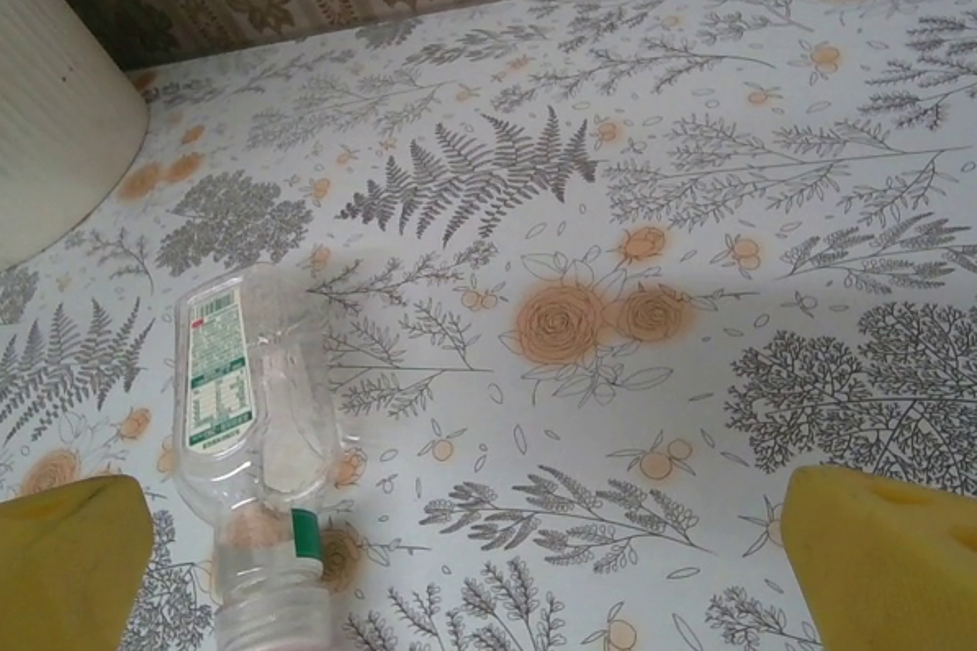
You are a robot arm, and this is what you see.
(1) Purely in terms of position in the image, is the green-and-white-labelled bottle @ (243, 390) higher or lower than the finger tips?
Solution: The green-and-white-labelled bottle @ (243, 390) is higher in the image.
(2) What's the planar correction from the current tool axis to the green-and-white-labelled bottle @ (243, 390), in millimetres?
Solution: It's 87 mm to the left and 86 mm down in the gripper's frame.
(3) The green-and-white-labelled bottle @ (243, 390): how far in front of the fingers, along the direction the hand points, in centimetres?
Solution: Around 14 cm to go.
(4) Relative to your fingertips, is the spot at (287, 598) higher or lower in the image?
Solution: In the image, the spot at (287, 598) appears lower than the fingertips.
